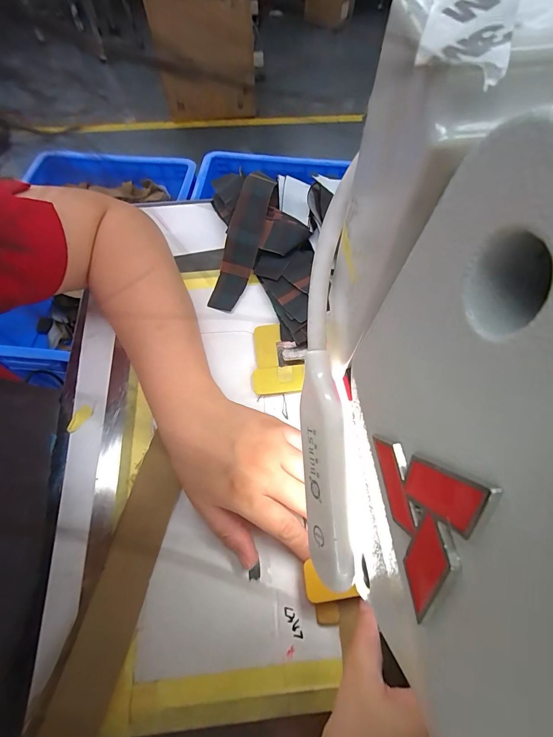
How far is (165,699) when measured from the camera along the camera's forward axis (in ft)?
0.675

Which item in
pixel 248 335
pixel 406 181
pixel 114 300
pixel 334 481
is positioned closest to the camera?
pixel 406 181

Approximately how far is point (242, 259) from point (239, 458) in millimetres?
214

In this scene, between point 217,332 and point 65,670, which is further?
point 217,332

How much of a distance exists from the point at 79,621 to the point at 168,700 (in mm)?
76

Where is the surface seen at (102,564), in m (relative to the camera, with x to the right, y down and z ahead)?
(-0.123, 0.139, 0.234)

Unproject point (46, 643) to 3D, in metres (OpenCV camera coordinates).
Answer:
(-0.151, 0.180, 0.217)

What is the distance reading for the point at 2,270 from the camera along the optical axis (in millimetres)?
253

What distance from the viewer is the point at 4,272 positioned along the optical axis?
254 millimetres

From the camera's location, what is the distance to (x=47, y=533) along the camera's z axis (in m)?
0.240

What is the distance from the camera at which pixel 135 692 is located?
8.18 inches

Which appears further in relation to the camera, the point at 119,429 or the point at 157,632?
the point at 119,429

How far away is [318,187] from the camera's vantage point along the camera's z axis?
0.367 meters

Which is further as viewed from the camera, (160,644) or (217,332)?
(217,332)

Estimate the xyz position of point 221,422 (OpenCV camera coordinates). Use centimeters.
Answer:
(-3.9, 3.8, 23.6)

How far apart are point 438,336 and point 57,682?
292mm

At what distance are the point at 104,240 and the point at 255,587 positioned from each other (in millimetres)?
307

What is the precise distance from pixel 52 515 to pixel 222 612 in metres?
0.144

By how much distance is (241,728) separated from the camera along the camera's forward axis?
198mm

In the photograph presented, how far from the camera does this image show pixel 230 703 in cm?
20.4

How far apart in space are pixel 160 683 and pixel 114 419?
188 mm

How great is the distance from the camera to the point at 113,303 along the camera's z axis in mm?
286

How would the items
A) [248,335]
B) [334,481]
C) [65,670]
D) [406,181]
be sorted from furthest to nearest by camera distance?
[248,335], [65,670], [334,481], [406,181]
